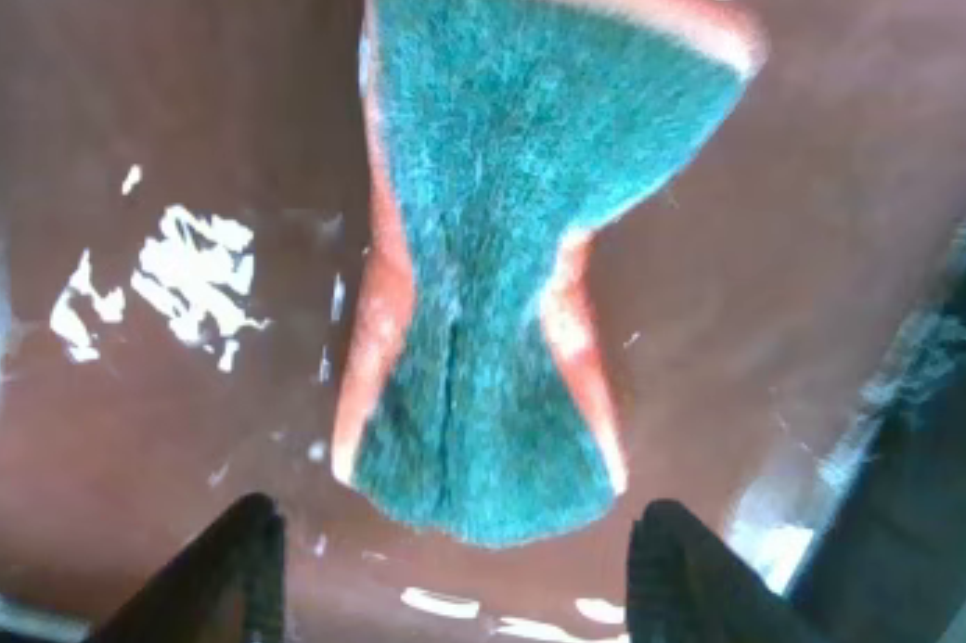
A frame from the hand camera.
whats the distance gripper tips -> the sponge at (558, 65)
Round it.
2 in
